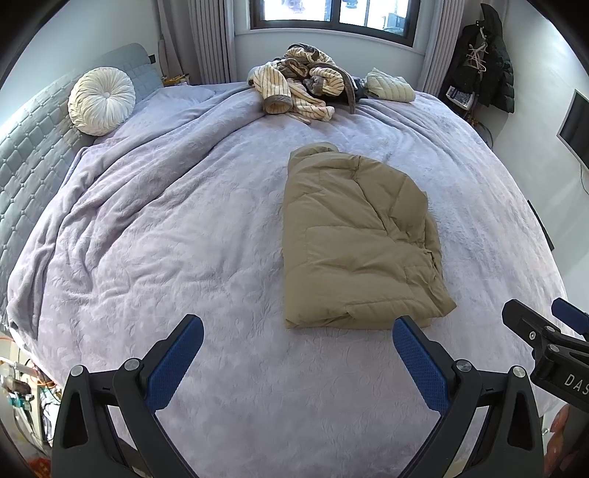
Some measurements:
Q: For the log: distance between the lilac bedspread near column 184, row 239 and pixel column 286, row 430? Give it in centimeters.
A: 31.3
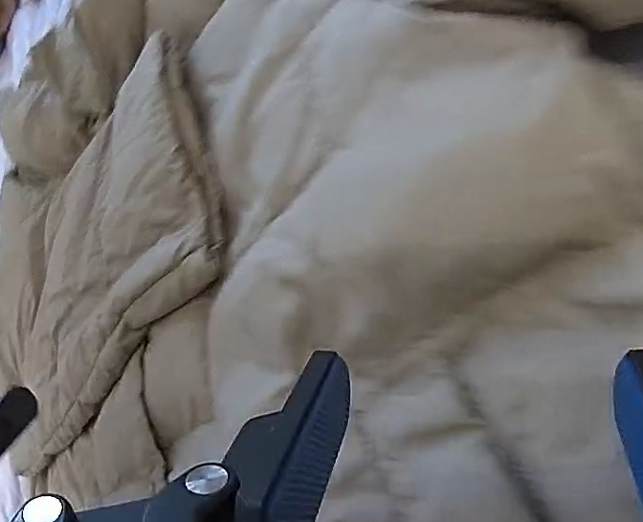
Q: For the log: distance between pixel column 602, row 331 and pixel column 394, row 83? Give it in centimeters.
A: 9.6
